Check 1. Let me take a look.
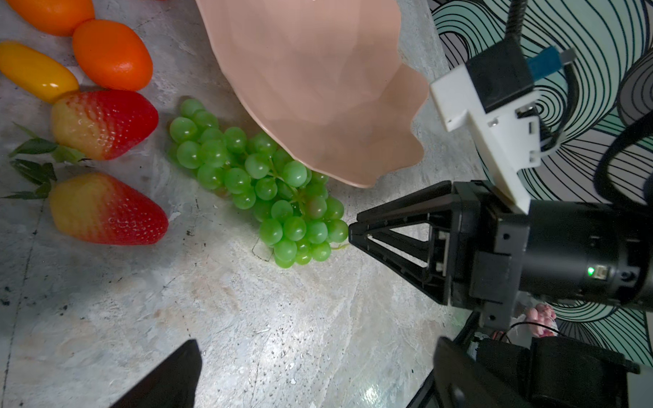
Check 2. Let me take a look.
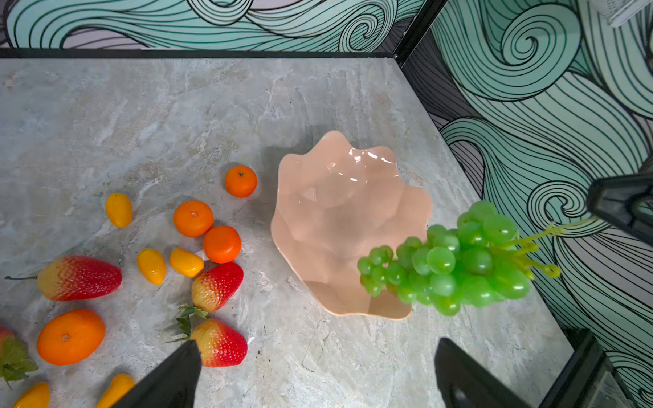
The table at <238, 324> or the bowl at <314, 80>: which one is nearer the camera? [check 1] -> Between the table at <238, 324> and the bowl at <314, 80>, the lens is nearest to the table.
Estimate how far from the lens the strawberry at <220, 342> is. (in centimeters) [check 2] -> The camera sees the strawberry at <220, 342> at a depth of 24.5 cm.
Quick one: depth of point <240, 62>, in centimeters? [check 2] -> Looking through the camera, point <240, 62> is about 43.9 cm away.
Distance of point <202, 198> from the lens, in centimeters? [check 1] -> Point <202, 198> has a depth from the camera of 20.0 cm.
